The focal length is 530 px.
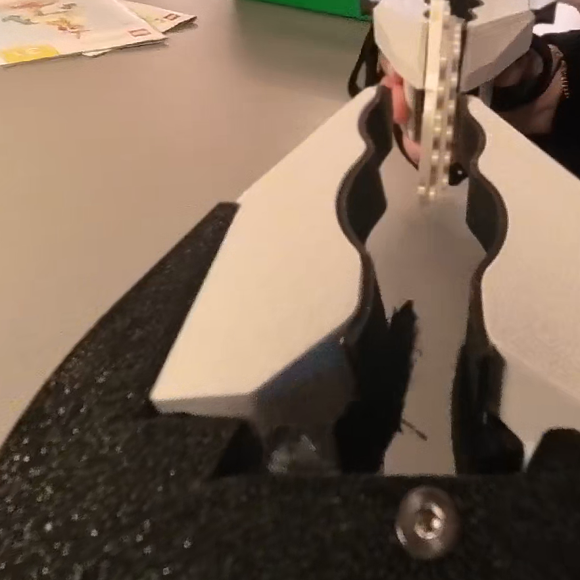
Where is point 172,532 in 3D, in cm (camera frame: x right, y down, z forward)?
(-0.9, 2.1, 6.0)

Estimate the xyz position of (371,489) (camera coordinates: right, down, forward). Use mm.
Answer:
(9, 19, 58)

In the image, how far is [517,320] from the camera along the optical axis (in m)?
0.072

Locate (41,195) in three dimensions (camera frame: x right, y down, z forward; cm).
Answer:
(-12.4, -5.5, 31.4)

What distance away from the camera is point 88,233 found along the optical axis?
0.951 ft

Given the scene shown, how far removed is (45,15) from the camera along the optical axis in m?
0.514

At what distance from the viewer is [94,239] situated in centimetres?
28.7

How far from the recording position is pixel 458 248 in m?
0.270

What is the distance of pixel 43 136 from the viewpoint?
0.359 m

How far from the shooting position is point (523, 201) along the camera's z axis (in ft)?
0.284

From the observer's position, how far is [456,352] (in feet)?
0.734

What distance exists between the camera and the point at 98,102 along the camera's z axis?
0.393 metres
